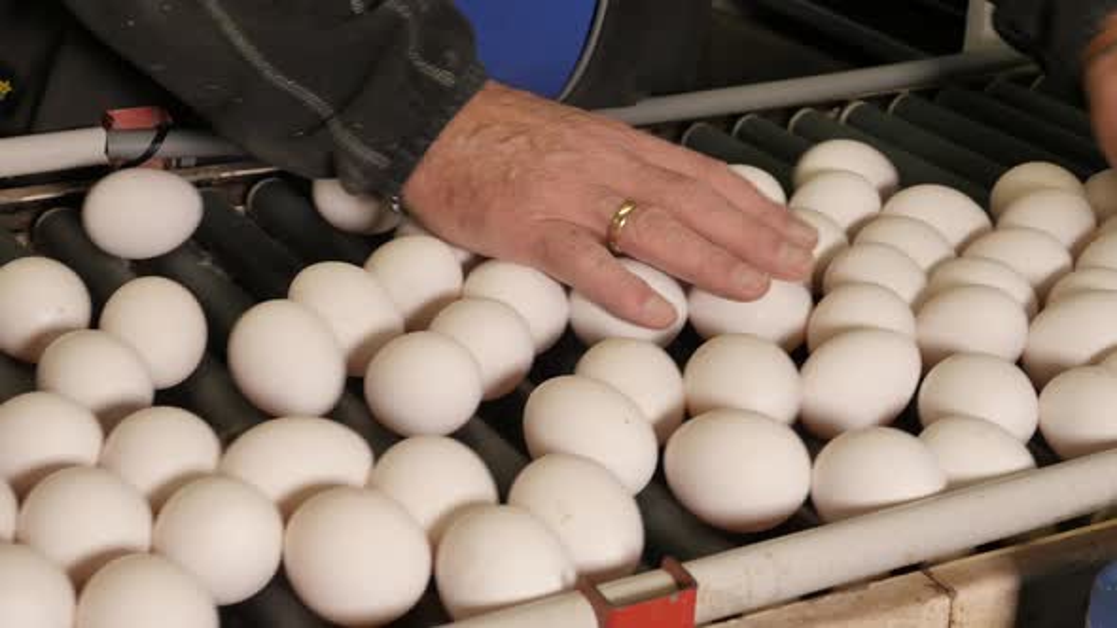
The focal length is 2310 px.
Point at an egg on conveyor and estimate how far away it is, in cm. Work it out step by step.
Location: (298, 458)
Edges: (220, 464), (372, 456)
Apparent size = sqrt((372 - 220)^2 + (464 - 456)^2) = 152 px
True size ≈ 5.6 cm
Depth = focal length * true size / apparent size = 2310 * 5.6 / 152 = 85.1 cm
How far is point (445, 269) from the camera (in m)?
0.99
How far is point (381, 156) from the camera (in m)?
1.02
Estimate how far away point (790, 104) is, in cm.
121.3
